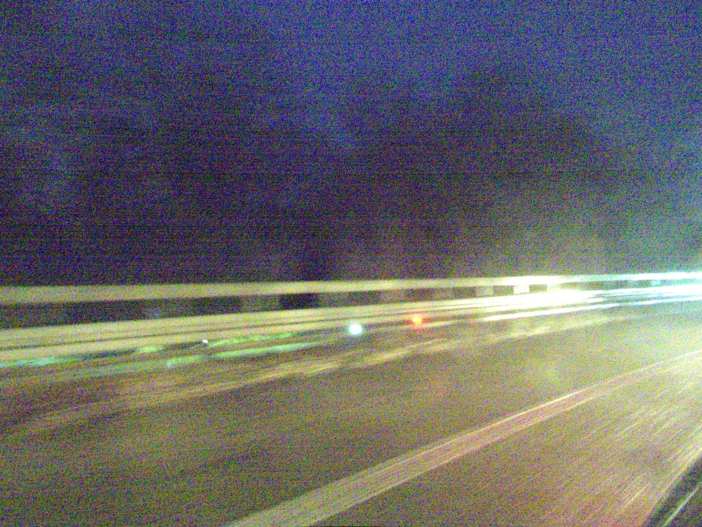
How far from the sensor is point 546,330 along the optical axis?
30.1 feet

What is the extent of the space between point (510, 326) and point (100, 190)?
10.5 m

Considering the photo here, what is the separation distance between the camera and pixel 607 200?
44.9m

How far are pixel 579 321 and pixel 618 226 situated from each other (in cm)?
3795

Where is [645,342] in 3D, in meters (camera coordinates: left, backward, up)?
(-5.26, -7.87, -1.36)

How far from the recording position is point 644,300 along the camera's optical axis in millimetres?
13153

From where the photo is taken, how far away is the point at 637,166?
4402 cm

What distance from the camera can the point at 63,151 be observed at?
905cm

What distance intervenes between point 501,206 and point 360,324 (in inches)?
449

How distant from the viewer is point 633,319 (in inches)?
435

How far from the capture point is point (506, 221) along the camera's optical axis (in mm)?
17244

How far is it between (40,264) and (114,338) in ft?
68.3

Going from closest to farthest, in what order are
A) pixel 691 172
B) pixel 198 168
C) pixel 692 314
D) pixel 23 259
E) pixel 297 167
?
pixel 692 314 → pixel 198 168 → pixel 297 167 → pixel 691 172 → pixel 23 259

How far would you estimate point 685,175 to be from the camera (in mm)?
40517

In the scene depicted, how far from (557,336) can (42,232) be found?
54.5 ft

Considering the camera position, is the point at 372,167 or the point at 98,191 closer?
the point at 98,191

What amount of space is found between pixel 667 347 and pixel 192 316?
25.4ft

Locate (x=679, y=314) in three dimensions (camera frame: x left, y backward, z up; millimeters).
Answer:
(-8851, -11835, -1320)

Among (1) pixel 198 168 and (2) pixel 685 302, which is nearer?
(2) pixel 685 302

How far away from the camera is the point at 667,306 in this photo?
41.7 feet

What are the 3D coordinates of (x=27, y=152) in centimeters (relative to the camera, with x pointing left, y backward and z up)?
(662, -881, 219)

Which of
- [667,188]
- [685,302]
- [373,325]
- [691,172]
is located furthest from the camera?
[691,172]

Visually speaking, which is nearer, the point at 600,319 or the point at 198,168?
the point at 600,319
